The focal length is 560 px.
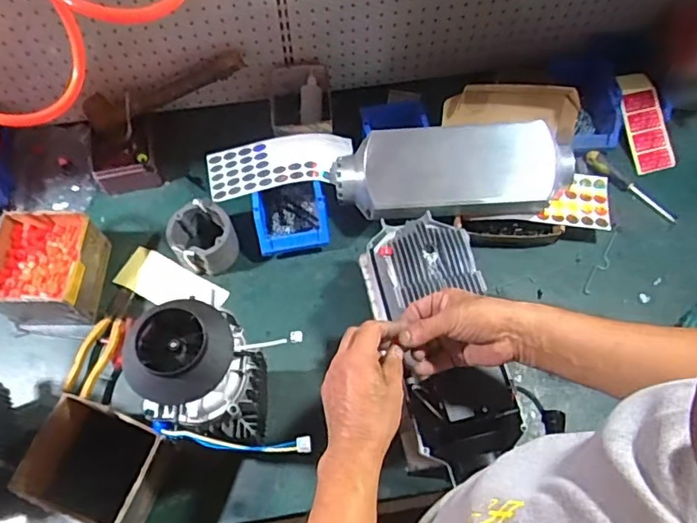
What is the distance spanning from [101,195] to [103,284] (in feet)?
0.594

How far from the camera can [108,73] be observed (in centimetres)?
98.4

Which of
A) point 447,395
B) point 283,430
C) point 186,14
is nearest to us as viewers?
point 447,395

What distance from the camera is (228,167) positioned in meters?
0.943

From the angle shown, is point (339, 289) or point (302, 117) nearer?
point (339, 289)

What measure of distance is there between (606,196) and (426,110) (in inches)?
13.48

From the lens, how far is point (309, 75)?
103.8cm

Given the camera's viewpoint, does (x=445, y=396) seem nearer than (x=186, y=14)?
Yes

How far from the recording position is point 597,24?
1.058 meters

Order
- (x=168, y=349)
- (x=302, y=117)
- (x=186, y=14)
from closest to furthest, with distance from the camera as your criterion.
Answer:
(x=168, y=349) → (x=186, y=14) → (x=302, y=117)

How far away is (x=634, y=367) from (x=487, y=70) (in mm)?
766

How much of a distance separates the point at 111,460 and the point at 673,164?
1.065 meters

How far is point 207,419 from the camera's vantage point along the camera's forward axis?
0.615m

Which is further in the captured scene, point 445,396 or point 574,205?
point 574,205

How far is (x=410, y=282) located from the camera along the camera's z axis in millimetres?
714

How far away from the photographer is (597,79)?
44.89 inches

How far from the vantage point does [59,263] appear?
0.858m

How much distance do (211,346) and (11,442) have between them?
41.3 centimetres

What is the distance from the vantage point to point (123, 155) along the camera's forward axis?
103.9cm

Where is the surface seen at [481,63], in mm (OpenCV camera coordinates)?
(263, -392, 1102)

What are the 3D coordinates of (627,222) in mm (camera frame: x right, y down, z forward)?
(488, -68, 972)

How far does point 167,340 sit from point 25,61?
0.676 meters

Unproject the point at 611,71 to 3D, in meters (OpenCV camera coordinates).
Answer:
(0.533, -0.385, 1.129)
